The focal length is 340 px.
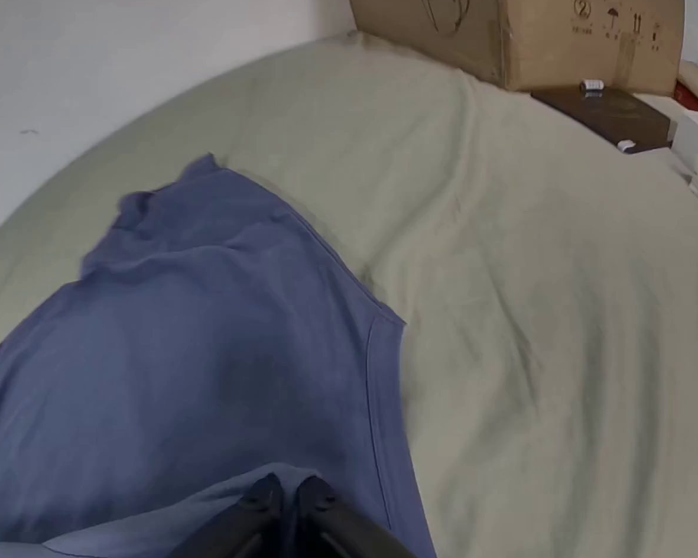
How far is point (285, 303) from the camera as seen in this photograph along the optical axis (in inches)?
8.64

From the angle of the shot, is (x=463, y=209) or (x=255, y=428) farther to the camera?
(x=463, y=209)

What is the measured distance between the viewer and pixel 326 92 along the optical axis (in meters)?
0.457

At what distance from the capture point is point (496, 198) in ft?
0.845

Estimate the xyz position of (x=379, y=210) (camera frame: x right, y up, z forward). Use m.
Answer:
(0.025, 0.054, 0.267)

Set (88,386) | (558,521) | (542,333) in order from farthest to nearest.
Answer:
(88,386) > (542,333) > (558,521)

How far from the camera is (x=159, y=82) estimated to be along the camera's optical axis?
0.698m

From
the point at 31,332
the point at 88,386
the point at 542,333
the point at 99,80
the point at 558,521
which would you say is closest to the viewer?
the point at 558,521

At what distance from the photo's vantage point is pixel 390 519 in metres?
0.131

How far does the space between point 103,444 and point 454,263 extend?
0.921ft

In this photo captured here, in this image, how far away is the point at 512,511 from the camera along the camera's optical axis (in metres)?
0.127

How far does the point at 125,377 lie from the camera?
0.679ft

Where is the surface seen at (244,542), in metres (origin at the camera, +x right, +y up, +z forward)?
(-0.022, -0.059, 0.057)

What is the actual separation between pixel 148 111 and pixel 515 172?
86.7cm

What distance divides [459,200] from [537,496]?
211mm

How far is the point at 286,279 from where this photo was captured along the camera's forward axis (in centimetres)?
23.1

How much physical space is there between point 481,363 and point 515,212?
0.436 ft

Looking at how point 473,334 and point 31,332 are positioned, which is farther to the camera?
point 31,332

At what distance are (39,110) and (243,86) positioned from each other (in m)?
0.600

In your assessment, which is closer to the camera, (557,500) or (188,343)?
(557,500)

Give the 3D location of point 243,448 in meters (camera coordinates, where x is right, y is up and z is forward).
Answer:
(-0.056, -0.092, 0.160)

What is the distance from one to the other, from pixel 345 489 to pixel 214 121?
546 mm

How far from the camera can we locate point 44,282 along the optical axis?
1.078 ft
